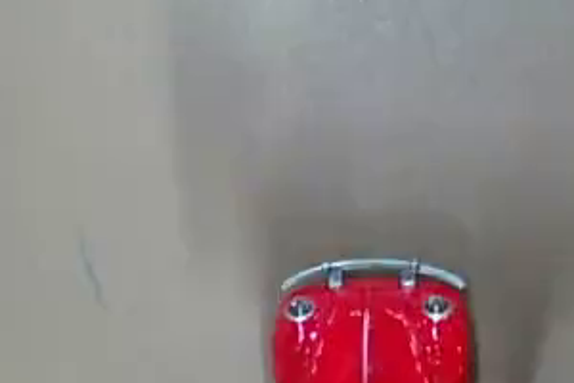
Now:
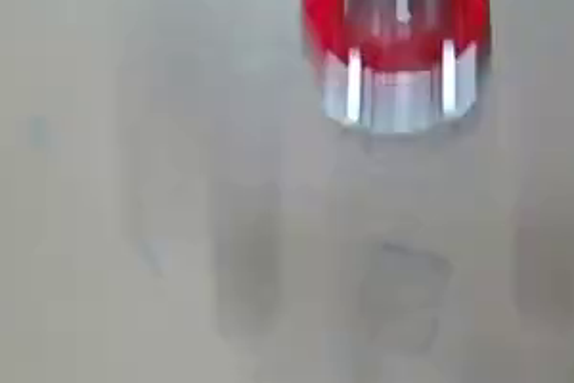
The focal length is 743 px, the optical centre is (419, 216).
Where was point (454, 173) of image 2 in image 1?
[427, 208]
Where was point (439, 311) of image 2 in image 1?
hidden
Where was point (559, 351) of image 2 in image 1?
out of view
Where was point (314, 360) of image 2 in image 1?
out of view
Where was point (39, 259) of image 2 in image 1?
out of view
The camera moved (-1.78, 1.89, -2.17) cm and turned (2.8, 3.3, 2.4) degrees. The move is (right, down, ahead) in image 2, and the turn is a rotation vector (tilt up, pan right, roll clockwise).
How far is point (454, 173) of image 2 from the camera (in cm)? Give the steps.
Same point in image 1: (427, 208)
Lens distortion: small
Corrected for the turn = (427, 208) rotated by (-2.8, -3.3, -2.4) degrees = (385, 245)
Parallax in y = 245 − 173 = 72 px
Pixels from centre = 245 − 216 = 29 px
Depth = (focal length × move down − pixels from centre × move ahead) / parallax = (743 × 1.89 − 29 × (-2.17)) / 72 = (1404.27 − (-62.93)) / 72 = 1467.2 / 72 = 20.4 cm
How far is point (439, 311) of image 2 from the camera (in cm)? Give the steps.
Same point in image 1: hidden, so can't triangulate
Depth by eye ≈ 20.6 cm
